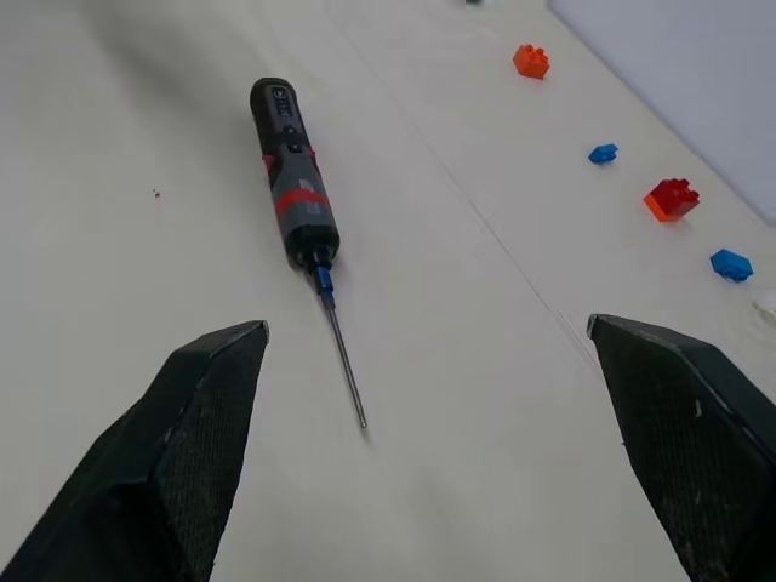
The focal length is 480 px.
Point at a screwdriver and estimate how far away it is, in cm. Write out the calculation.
Position in the image: (292, 169)
Endpoints: (289, 259), (338, 246)
Apparent span = sqrt((338 - 289)**2 + (259 - 246)**2) = 51 px
True span ~ 3.0 cm
Depth = focal length * true span / apparent span = 480 * 3.0 / 51 = 28.2 cm
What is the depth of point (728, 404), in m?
0.064
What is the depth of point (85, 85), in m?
0.322
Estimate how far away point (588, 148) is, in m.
0.515
